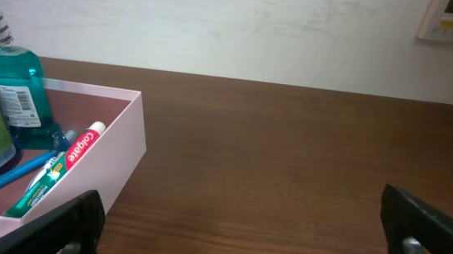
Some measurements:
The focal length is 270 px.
Quick one: lateral offset from the jaws to the mouthwash bottle at <5, 65> (m)? Leave out the unit. Use signs: + is right. -0.249
Depth reading at the mouthwash bottle at <5, 65> (m)? Leave out the unit. 0.290
